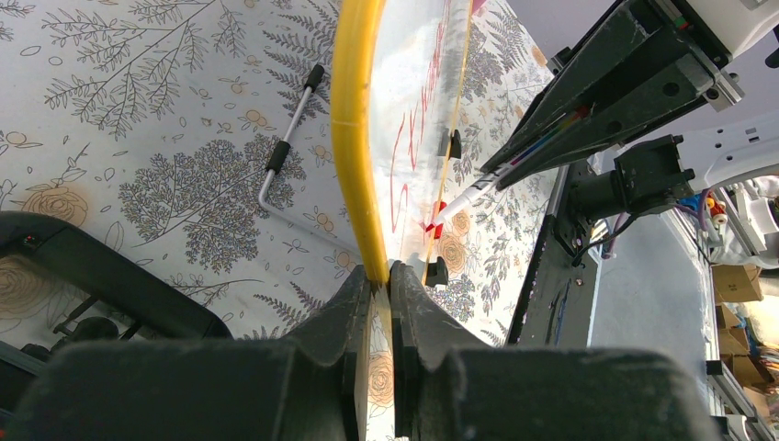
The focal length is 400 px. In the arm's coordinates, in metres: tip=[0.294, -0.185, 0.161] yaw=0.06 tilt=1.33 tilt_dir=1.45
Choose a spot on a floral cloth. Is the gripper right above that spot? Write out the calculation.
Floral cloth: pixel (150, 84)
Spot straight below the gripper: (253, 324)
Offset right in the picture ≈ -0.093 m
Offset up in the picture ≈ 0.149 m
Picture right, in the arm's axes = (cos(yaw), sin(yaw)) = (cos(0.06), sin(0.06)) = (0.998, 0.060)
Picture up, in the arm's axes = (-sin(yaw), cos(yaw)) = (-0.060, 0.998)
Move = offset right × picture right + offset up × picture up = -0.093 × (0.998, 0.060) + 0.149 × (-0.060, 0.998) = (-0.102, 0.143) m
New position = tip + move = (0.294, -0.185) + (-0.102, 0.143) = (0.192, -0.042) m
Distance to move = √((-0.102)² + 0.143²) = 0.176 m
Lined up (within 0.02 m)? 0.176 ≥ 0.02, so no
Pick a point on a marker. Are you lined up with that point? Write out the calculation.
Marker: pixel (485, 184)
Spot straight below the gripper: (253, 324)
Offset right in the picture ≈ 0.104 m
Offset up in the picture ≈ 0.086 m
Picture right, in the arm's axes = (cos(yaw), sin(yaw)) = (cos(0.06), sin(0.06)) = (0.998, 0.060)
Picture up, in the arm's axes = (-sin(yaw), cos(yaw)) = (-0.060, 0.998)
Move = offset right × picture right + offset up × picture up = 0.104 × (0.998, 0.060) + 0.086 × (-0.060, 0.998) = (0.099, 0.092) m
New position = tip + move = (0.294, -0.185) + (0.099, 0.092) = (0.393, -0.093) m
Distance to move = √(0.099² + 0.092²) = 0.135 m
Lined up (within 0.02 m)? 0.135 ≥ 0.02, so no
